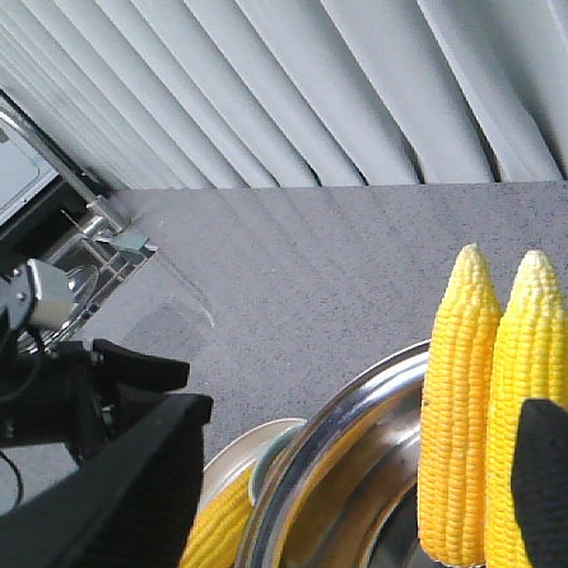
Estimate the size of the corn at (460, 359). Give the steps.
Physical size ~ 17.7 cm
Edges: (447, 565), (468, 246)
Apparent size = sqrt((468 - 447)**2 + (565 - 246)**2) = 320 px
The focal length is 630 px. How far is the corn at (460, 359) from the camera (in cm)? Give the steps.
Depth = focal length * physical size / apparent size = 630 * 17.7 / 320 = 34.8 cm
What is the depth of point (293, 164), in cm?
105.3
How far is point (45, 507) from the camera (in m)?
0.078
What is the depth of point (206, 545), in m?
0.525
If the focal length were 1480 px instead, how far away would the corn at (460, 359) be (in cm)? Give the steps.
Depth = focal length * physical size / apparent size = 1480 * 17.7 / 320 = 81.9 cm
